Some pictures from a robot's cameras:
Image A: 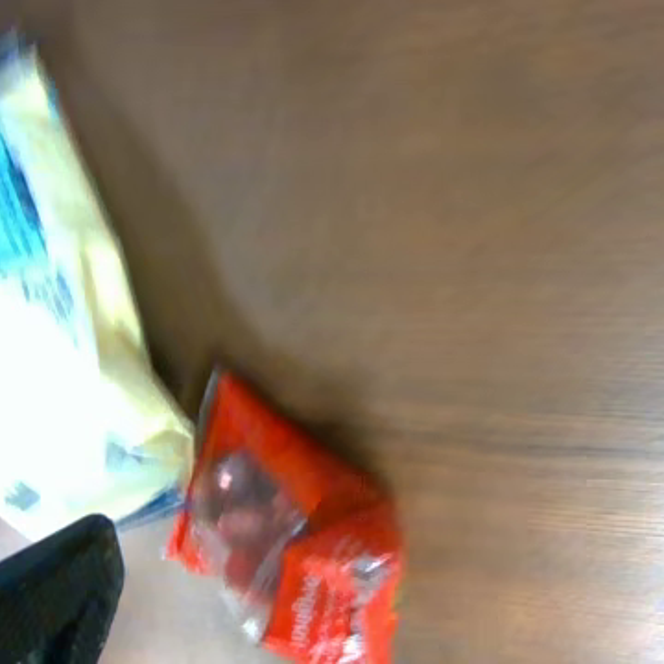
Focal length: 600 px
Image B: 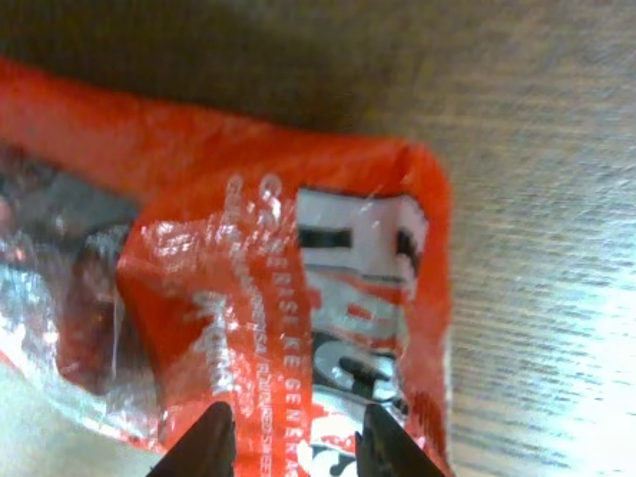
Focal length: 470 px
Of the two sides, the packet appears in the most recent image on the left.
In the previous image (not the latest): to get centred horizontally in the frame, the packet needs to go right.
